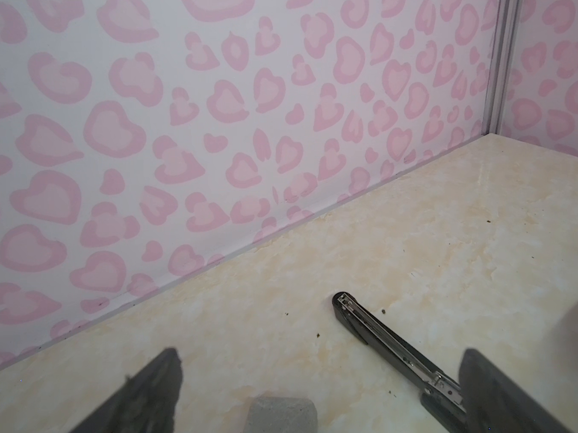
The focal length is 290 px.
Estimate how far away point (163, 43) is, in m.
0.390
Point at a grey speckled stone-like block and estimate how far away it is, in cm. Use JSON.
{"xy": [281, 424], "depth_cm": 26.6}
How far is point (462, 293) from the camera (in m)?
0.382
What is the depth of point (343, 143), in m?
0.583
